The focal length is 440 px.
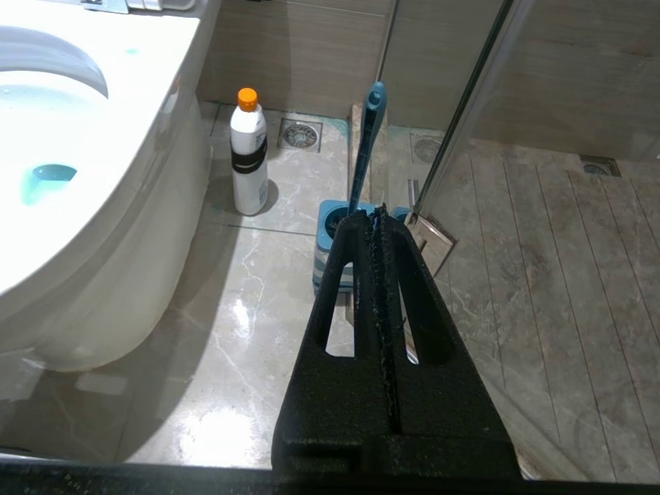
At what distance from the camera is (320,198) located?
0.890 metres

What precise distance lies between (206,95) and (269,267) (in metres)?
0.450

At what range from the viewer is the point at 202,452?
0.605 meters

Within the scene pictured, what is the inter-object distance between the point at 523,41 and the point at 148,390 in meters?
0.634

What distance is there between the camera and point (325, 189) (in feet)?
2.955

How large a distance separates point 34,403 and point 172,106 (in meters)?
0.472

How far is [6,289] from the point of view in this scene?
0.336 m

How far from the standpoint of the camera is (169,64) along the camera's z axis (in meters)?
0.476

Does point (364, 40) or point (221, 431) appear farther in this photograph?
point (364, 40)

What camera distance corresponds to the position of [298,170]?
3.008 feet

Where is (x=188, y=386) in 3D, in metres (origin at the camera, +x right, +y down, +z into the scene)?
(-0.212, 0.206, 0.655)

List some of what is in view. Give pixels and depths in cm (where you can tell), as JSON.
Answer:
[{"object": "toilet brush", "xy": [366, 144]}, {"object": "orange cap", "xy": [248, 100], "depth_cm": 66.0}]

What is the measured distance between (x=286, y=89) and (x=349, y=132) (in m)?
0.167

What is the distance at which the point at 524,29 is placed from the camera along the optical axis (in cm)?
33.0

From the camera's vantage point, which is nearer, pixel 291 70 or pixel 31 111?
pixel 31 111

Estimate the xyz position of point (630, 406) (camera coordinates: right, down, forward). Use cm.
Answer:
(45.0, 23.9, 66.1)

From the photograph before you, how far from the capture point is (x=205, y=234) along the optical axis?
804mm

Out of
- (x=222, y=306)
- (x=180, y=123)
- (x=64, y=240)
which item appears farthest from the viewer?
(x=222, y=306)
